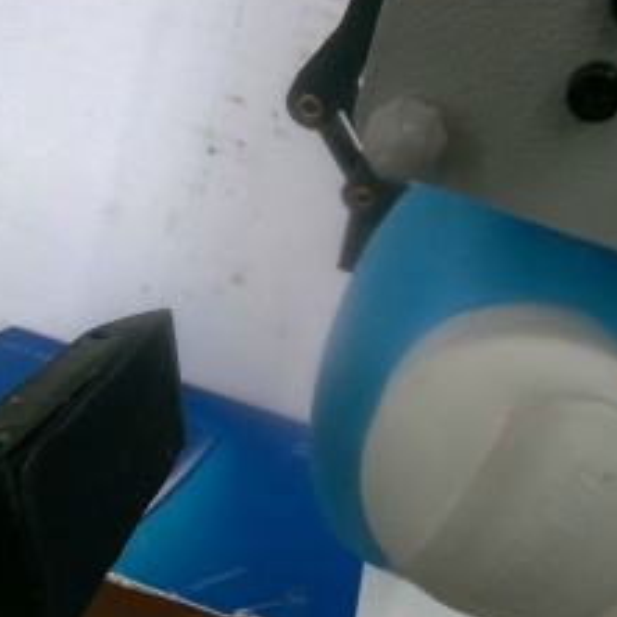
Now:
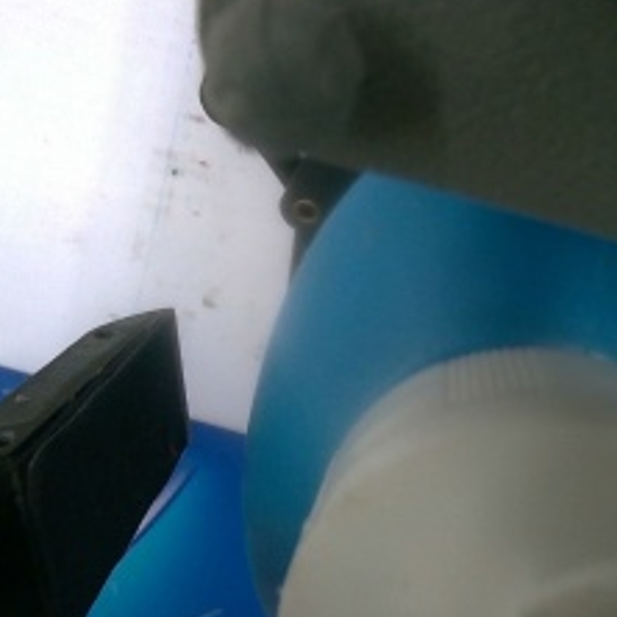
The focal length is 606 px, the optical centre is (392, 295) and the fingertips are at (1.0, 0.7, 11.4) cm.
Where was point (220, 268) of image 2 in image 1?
[251, 246]
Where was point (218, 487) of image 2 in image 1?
[240, 457]
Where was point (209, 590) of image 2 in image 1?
[234, 549]
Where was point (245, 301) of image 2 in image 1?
[274, 279]
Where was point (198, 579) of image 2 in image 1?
[222, 539]
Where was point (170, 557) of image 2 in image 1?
[195, 518]
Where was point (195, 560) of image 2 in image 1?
[219, 522]
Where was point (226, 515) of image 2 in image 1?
[247, 483]
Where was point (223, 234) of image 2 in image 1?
[256, 213]
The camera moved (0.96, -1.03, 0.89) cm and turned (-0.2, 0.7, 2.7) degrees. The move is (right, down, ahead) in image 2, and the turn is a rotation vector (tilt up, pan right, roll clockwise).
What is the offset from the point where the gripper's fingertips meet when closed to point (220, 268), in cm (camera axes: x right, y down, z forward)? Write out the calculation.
In image 1: (251, 246)
Lens distortion: small
Without the rotation = (251, 246) rotated by (0.2, -0.7, -2.7) degrees = (241, 251)
Shift in x = 241 - 220 = 21 px
Pixels from centre = 241 - 392 = -151 px
Depth = (focal length * move right - pixels from centre * move ahead) / shift = (606 * 0.96 - (-151) * 0.89) / 21 = (581.76 - (-134.39)) / 21 = 716.15 / 21 = 34.1 cm
Right of the camera = (x - centre x) * depth / focal length = (220 - 392) * 34.1 / 606 = -9.7 cm
Down from the camera = (y - centre y) * depth / focal length = (268 - 295) * 34.1 / 606 = -1.5 cm
From the fingertips = (right, down, depth) - fingertips = (-9.7, -1.5, 34.1) - (1.0, 0.7, 11.4) = (-10.7, -2.2, 22.7) cm
Between the fingers? no
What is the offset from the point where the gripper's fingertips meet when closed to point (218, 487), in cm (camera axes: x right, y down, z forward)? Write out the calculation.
In image 1: (240, 457)
Lens distortion: small
Without the rotation = (240, 457) rotated by (0.2, -0.7, -2.7) degrees = (240, 462)
Shift in y = 462 - 487 = -25 px
Pixels from centre = 462 - 295 = 167 px
Depth = (focal length * move down - pixels from centre * move ahead) / shift = (606 * (-1.03) - 167 * 0.89) / (-25) = (-624.18 - 148.63) / (-25) = -772.81 / (-25) = 30.9 cm
Right of the camera: about -9.0 cm
Down from the camera: about 9.9 cm
From the fingertips = (right, down, depth) - fingertips = (-9.0, 9.9, 30.9) - (1.0, 0.7, 11.4) = (-10.0, 9.2, 19.5) cm
Between the fingers? no
